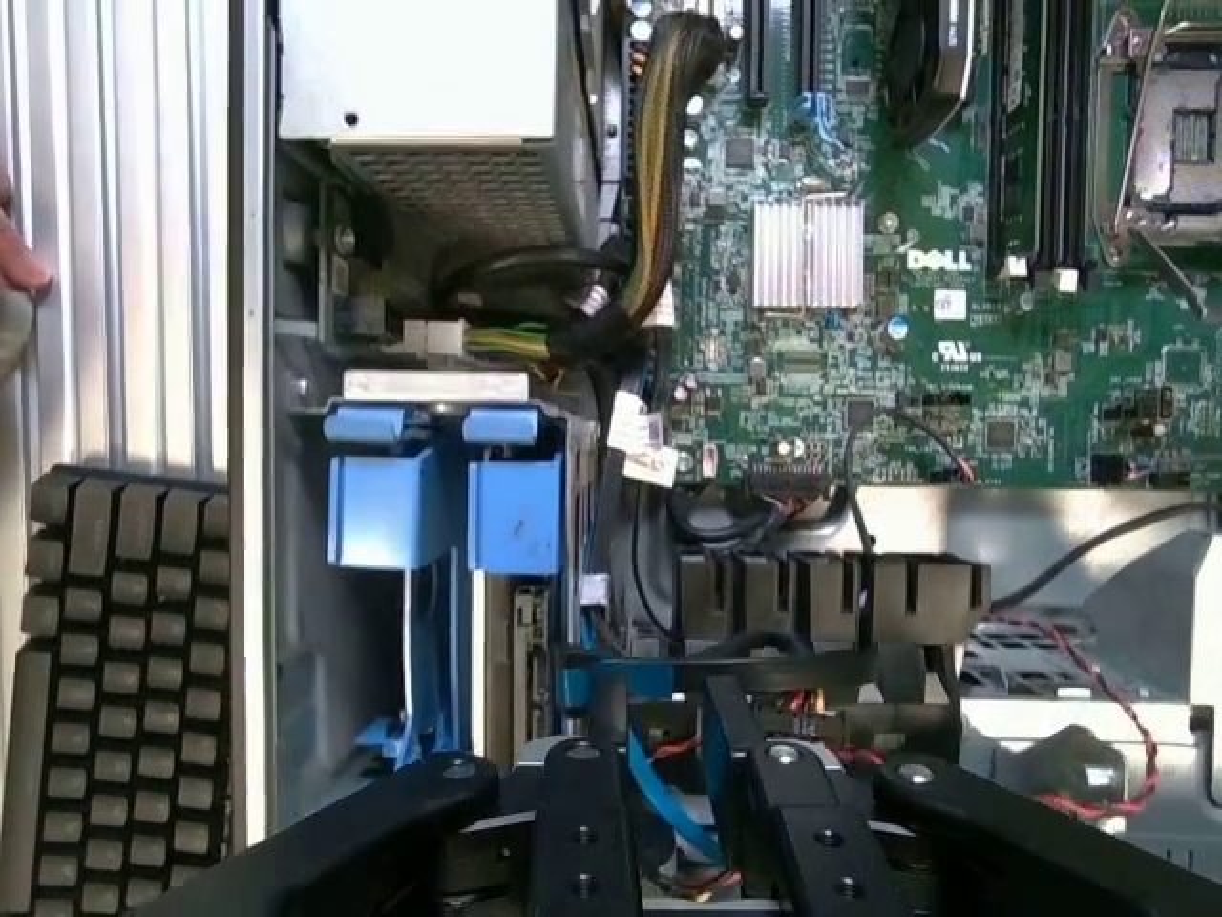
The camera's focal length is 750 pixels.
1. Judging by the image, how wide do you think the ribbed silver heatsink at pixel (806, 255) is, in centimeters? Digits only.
4.3
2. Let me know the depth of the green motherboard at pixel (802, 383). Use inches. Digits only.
12.3
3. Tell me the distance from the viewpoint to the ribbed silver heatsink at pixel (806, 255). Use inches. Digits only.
11.8
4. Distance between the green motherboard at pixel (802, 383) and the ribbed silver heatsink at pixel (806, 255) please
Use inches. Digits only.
2.0
